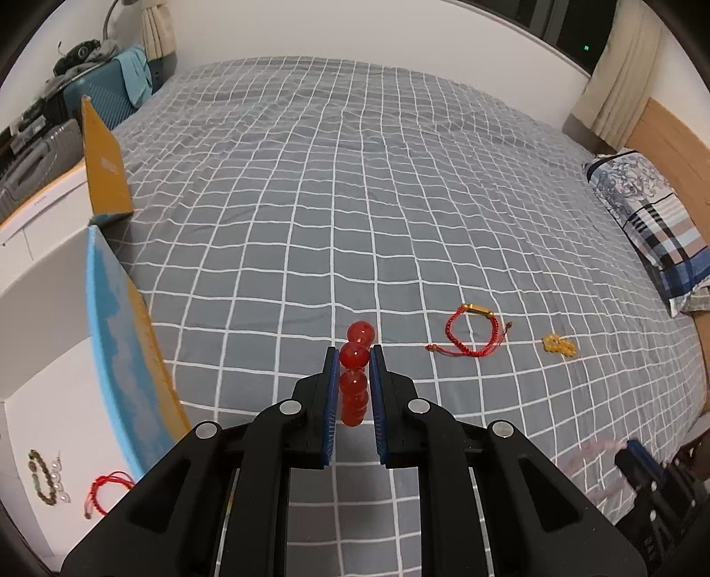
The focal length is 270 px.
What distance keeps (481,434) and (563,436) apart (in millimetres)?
282

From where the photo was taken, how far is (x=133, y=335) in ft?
0.527

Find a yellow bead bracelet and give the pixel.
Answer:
(560, 345)

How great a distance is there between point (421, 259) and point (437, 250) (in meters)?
0.032

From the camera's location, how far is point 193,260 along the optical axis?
0.885 feet

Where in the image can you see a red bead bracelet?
(355, 377)

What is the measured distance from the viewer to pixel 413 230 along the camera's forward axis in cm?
35.0

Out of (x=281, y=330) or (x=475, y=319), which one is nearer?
(x=281, y=330)

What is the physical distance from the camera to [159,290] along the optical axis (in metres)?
0.241

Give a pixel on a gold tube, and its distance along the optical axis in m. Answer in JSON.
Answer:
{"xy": [472, 331], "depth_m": 0.269}

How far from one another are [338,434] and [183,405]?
0.445 ft

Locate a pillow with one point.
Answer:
(652, 222)

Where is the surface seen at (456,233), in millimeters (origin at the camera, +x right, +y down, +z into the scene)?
(147, -83, 363)

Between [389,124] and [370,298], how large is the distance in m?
0.512

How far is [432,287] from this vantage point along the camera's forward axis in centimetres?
29.3

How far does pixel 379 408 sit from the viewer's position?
8.0 centimetres

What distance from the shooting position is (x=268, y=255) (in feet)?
0.936

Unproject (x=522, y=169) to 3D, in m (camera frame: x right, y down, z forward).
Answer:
(0.460, -0.332, 0.583)

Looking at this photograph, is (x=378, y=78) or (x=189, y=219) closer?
(x=189, y=219)

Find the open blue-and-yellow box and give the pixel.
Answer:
(120,346)

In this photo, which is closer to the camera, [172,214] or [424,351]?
[424,351]

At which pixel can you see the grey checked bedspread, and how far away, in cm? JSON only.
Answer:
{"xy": [355, 200], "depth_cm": 36.9}

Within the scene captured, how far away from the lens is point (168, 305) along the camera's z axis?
234 millimetres
